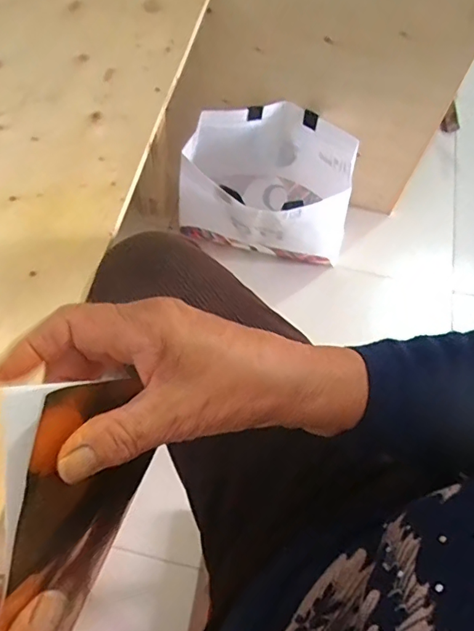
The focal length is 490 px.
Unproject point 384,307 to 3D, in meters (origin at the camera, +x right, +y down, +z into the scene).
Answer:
(0.312, -0.018, 1.041)

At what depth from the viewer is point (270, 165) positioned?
104.7cm

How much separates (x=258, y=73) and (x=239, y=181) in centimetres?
22.2

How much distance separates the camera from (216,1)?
2.673ft

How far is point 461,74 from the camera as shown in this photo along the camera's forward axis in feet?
2.957

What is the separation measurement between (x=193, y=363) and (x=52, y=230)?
374 millimetres

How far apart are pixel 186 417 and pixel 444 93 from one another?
96.2 centimetres

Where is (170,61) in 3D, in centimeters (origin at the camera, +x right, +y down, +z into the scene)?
(-9.0, -34.3, 66.3)

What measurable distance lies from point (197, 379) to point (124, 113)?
504mm

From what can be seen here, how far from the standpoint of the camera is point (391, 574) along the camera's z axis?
21.6 centimetres

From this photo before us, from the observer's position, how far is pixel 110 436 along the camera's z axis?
20.3cm

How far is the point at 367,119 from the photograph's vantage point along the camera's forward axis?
0.952 metres

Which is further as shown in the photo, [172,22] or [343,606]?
[172,22]

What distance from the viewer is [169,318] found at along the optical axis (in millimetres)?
219

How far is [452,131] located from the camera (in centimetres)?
129.4

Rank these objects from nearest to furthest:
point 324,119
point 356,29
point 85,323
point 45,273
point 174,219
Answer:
point 85,323 → point 45,273 → point 356,29 → point 324,119 → point 174,219

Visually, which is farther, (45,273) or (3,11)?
(3,11)

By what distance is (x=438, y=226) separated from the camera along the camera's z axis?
3.876 ft

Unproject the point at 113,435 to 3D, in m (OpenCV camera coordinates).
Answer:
(-0.051, 0.050, 0.203)

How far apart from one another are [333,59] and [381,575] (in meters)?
0.854

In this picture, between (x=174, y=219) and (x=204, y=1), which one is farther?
(x=174, y=219)

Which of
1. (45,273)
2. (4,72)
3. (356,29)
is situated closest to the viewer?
(45,273)

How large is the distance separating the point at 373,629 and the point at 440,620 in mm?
30
